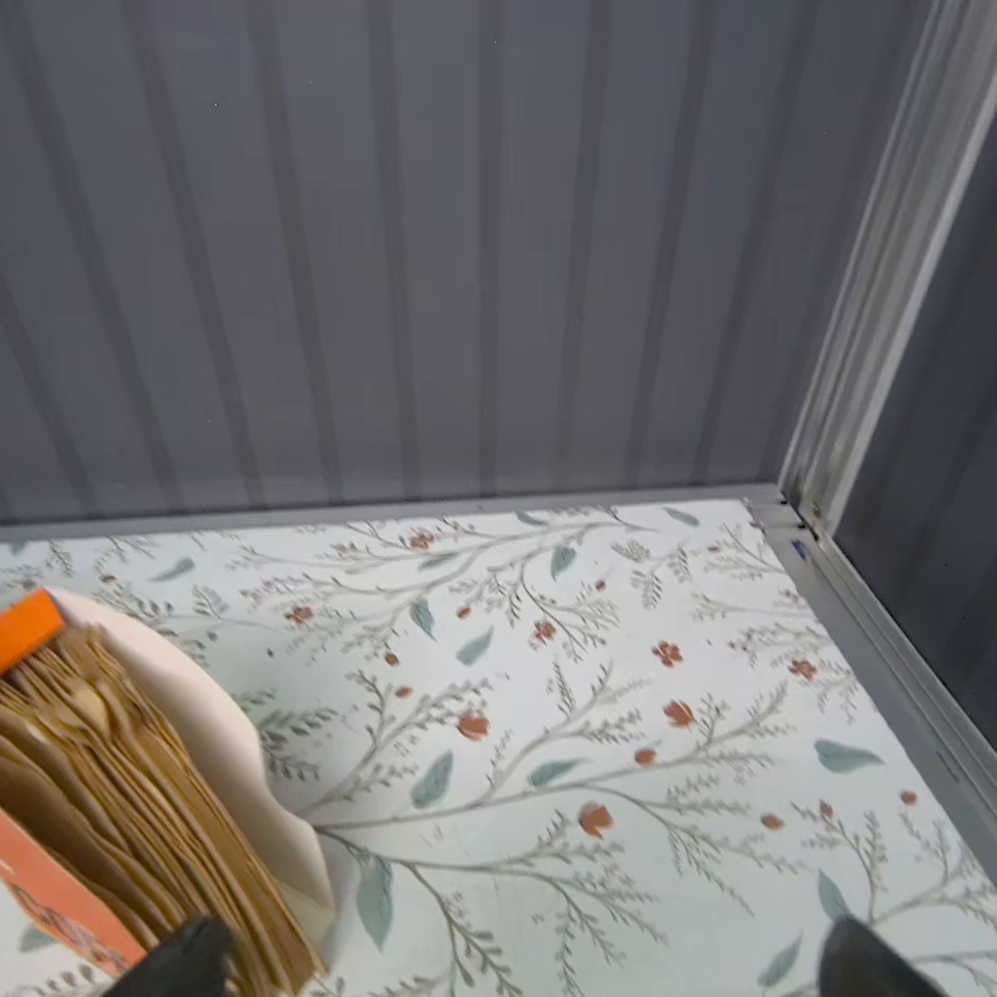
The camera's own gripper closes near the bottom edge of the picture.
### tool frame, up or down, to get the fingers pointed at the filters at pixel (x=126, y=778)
down

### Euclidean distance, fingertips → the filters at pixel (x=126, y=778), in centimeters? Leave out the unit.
16.8

